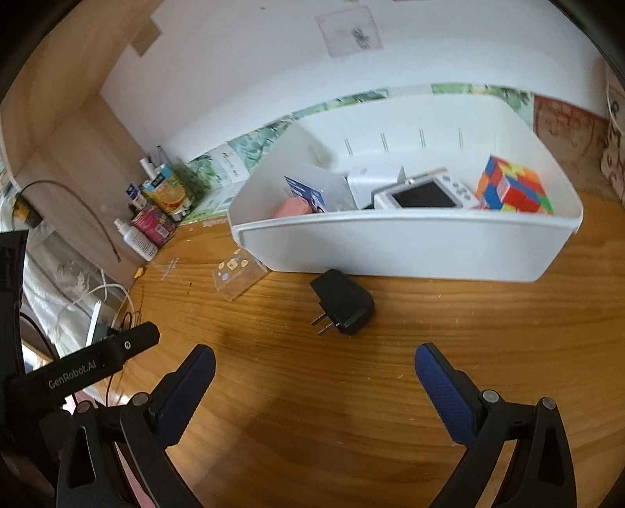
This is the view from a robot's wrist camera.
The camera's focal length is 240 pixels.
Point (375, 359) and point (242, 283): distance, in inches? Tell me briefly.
Estimated: 6.8 inches.
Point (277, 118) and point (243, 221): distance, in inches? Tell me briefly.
Estimated: 8.5 inches.
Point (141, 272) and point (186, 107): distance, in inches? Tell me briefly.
Estimated: 15.1 inches.
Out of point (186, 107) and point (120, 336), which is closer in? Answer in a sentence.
That's point (120, 336).
